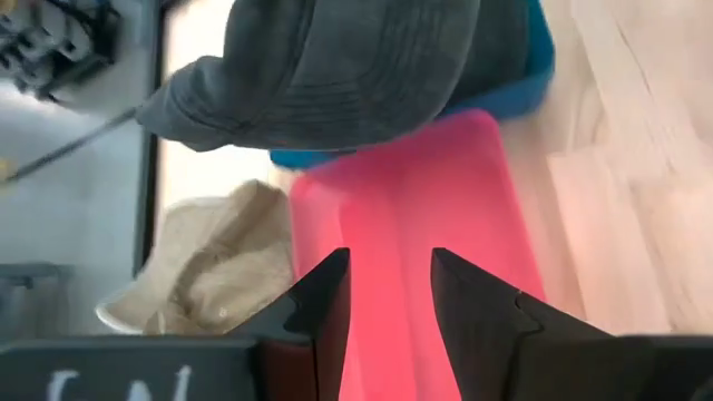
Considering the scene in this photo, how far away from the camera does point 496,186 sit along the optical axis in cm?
31.1

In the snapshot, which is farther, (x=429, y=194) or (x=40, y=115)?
(x=40, y=115)

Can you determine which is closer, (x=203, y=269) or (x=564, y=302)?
(x=564, y=302)

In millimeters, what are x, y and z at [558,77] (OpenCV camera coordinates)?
(169, -107, 304)

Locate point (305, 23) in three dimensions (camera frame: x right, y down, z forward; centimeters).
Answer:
(-2.5, -8.4, 16.7)

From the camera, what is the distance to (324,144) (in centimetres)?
20.9

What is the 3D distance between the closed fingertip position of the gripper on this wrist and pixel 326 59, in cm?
11.2

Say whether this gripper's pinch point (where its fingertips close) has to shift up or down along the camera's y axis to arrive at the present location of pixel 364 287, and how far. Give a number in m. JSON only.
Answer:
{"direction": "down", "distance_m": 0.063}

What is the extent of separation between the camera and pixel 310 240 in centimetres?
34.1

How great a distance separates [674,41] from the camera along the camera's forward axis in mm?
268

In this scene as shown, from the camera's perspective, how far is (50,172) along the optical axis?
9.621ft

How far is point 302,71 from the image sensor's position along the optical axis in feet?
0.58

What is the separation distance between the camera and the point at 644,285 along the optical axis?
0.817 ft

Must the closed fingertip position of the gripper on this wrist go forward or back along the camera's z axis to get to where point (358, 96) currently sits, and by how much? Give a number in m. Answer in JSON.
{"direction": "forward", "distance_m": 0.071}

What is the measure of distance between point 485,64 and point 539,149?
0.09 m

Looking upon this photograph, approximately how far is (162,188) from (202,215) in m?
0.19

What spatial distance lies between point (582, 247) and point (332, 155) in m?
0.22

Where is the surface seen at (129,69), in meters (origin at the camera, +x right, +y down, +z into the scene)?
(-1.674, -0.978, 2.603)

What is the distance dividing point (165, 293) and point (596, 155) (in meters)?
0.44

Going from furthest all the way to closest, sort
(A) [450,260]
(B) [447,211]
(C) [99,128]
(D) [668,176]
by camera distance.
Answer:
(C) [99,128] → (B) [447,211] → (D) [668,176] → (A) [450,260]

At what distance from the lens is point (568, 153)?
288mm

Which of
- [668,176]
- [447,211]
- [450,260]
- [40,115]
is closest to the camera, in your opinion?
[450,260]

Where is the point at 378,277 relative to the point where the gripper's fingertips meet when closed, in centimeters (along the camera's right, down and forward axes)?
(0.8, 5.3, 24.0)

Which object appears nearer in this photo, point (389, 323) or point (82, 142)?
point (389, 323)

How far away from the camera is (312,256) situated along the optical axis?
336 mm

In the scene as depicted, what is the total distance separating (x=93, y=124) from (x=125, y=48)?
624 mm

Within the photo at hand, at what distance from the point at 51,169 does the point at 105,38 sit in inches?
45.56
